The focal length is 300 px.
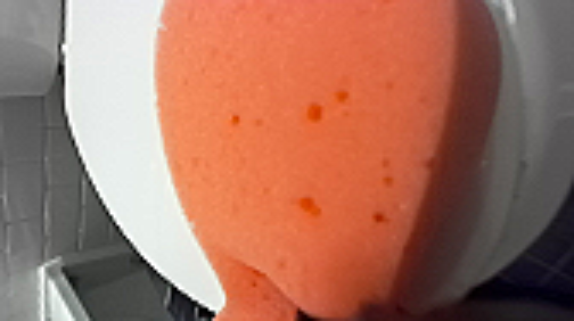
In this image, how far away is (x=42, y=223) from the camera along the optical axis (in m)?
0.736

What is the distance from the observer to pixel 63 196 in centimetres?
74.0

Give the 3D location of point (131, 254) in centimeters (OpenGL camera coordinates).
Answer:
(-47.1, -29.2, -95.0)

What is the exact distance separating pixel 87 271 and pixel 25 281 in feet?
0.448

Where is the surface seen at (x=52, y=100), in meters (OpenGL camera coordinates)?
(-0.480, 0.133, -0.630)

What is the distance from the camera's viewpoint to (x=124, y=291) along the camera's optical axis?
3.115 ft

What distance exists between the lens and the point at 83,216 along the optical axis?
2.646 ft

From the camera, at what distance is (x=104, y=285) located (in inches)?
36.64

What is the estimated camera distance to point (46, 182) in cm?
69.7

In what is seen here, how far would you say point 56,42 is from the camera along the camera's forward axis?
1.431 ft

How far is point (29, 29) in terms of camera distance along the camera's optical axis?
0.408 m

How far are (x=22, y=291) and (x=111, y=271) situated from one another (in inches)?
8.31

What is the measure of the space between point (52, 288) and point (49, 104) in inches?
18.55
